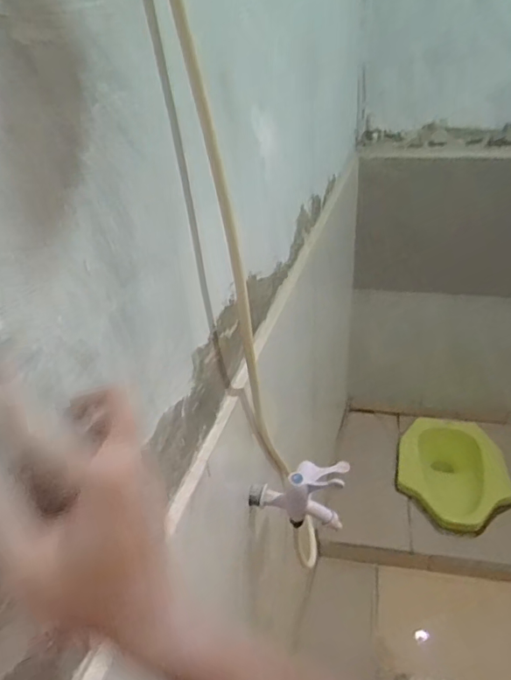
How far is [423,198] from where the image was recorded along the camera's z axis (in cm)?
157.9

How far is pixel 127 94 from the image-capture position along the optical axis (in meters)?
0.38

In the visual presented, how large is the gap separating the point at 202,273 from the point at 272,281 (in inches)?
11.34

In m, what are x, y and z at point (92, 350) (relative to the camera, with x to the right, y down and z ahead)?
(-0.121, 0.007, 0.376)

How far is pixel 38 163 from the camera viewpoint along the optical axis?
0.990 feet

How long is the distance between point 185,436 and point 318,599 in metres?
1.32

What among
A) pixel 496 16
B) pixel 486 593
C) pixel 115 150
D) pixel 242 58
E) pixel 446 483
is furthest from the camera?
pixel 446 483

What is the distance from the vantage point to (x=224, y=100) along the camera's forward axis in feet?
1.90

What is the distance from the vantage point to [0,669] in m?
0.32

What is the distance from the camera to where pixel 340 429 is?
1802 millimetres

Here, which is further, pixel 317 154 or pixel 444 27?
pixel 444 27

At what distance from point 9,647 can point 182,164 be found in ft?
1.32

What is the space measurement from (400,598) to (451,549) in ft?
0.74

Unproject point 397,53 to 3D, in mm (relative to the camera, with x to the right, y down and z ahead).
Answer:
(374, -754, 1336)

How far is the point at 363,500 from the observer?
1638 mm

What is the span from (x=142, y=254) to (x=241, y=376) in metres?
0.31

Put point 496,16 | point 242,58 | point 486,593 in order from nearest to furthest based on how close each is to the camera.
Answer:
point 242,58, point 496,16, point 486,593

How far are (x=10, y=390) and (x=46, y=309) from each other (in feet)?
0.21

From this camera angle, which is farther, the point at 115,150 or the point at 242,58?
the point at 242,58

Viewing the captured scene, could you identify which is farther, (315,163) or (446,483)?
(446,483)

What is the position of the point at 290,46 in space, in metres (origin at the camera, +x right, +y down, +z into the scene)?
(0.047, -0.402, 0.696)

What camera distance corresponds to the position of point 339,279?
5.843 ft

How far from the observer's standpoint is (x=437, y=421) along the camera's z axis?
6.170ft
